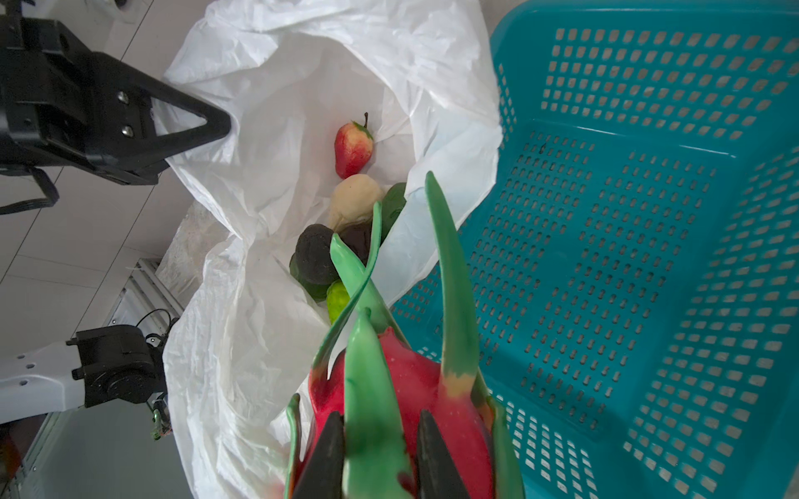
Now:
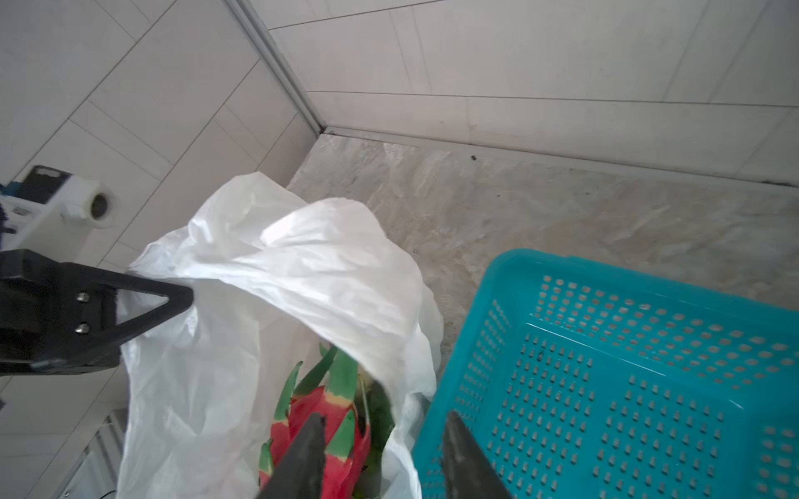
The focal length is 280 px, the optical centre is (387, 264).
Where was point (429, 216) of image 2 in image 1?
hidden
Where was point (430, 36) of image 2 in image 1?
out of view
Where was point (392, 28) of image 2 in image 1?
out of view
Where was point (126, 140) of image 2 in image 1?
out of view
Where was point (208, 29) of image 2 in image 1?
out of view
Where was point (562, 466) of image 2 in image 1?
[549, 236]
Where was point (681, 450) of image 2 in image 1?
[667, 207]
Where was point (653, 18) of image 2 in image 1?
out of view
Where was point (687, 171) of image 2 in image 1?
out of view
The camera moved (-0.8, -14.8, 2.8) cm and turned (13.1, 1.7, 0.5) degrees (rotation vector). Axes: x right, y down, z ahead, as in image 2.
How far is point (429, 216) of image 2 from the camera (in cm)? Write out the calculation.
Same point in image 1: hidden, so can't triangulate
Depth by eye ≈ 47.3 cm
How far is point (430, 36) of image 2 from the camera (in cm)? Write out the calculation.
Same point in image 1: out of view, so can't triangulate
Depth by eye ≈ 38.9 cm
